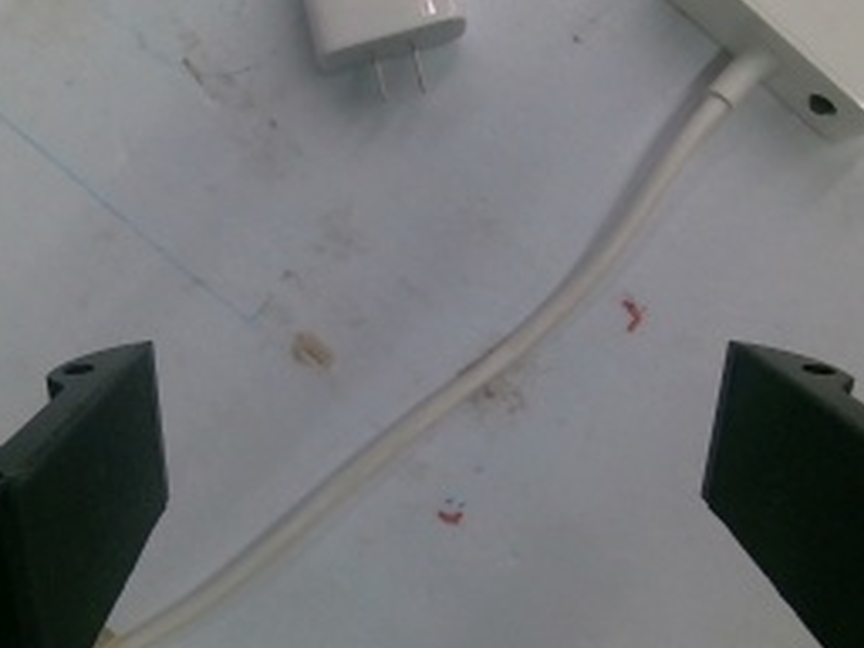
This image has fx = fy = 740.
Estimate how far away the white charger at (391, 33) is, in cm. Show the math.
Actual size ≈ 4.8 cm
Edge pixels: (312, 33), (460, 33)
Size in the image = 460 − 312 = 148 px
Distance = focal length × actual size ÷ size in the image = 740 × 4.8 ÷ 148 = 24.0 cm
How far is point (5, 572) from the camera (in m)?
0.070
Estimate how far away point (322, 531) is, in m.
0.274
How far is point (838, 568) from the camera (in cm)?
8.1
